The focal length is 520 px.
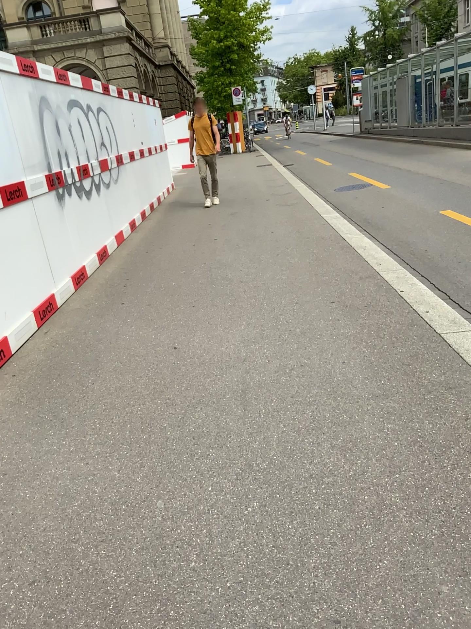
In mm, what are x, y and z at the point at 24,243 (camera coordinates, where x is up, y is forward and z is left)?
(555, 4176, 1696)

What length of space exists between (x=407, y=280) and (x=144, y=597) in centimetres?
345

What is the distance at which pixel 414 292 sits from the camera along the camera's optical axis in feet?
13.5

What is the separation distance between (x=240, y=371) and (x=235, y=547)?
138 centimetres

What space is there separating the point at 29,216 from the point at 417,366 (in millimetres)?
3223

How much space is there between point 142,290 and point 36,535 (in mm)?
3067

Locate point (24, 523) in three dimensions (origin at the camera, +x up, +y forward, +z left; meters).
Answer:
(-0.83, 2.05, 0.83)

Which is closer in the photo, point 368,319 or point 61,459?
point 61,459

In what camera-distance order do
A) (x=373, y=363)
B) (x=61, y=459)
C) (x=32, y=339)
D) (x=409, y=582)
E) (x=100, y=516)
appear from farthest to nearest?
(x=32, y=339) > (x=373, y=363) > (x=61, y=459) > (x=100, y=516) > (x=409, y=582)

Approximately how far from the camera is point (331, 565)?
1701mm

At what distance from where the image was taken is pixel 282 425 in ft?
8.27

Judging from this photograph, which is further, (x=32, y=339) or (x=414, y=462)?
(x=32, y=339)

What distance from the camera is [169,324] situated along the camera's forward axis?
3961 mm

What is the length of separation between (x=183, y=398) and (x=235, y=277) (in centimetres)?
222

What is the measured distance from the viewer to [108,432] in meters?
2.61

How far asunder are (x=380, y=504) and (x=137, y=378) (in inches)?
66.3

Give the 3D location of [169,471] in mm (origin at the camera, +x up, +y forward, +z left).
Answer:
(-689, 2264, 291)

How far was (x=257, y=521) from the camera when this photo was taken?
6.31 ft

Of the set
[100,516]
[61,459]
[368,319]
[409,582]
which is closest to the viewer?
[409,582]

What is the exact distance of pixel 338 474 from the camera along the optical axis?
2127mm

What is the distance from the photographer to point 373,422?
8.04 ft

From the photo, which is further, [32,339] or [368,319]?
[32,339]

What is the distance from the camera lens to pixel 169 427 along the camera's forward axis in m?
2.60
